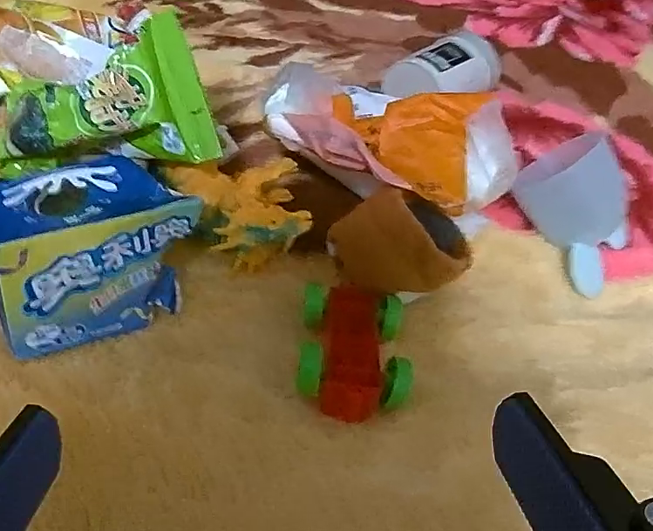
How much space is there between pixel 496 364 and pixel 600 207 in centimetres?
10.5

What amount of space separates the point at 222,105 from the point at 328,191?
0.315 feet

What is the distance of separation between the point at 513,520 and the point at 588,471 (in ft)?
0.288

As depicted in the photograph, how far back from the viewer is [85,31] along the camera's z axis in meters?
0.248

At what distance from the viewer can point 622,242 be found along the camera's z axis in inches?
11.03

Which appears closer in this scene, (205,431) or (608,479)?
(608,479)

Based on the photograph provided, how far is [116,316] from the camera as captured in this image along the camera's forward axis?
0.198 meters

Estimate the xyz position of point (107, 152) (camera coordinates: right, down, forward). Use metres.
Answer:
(-0.097, -0.051, 0.221)

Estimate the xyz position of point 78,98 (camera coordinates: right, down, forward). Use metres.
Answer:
(-0.110, -0.075, 0.213)

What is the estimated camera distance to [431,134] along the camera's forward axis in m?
0.201

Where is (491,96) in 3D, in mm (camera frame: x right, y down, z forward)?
(68, -68, 205)

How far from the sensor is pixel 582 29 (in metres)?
0.460

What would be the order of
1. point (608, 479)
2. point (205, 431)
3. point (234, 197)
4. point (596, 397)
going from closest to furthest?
point (608, 479)
point (205, 431)
point (596, 397)
point (234, 197)

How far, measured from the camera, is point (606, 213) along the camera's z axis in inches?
9.83

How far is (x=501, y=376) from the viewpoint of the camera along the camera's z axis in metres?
0.206

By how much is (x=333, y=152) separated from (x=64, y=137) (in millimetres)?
120

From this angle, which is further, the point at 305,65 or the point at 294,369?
the point at 305,65

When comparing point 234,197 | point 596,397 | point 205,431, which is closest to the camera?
point 205,431

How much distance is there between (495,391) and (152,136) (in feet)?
0.574

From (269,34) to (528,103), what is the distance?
20.6 centimetres

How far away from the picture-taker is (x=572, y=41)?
0.444 m

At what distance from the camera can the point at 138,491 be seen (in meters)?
0.147

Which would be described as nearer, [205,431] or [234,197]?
[205,431]
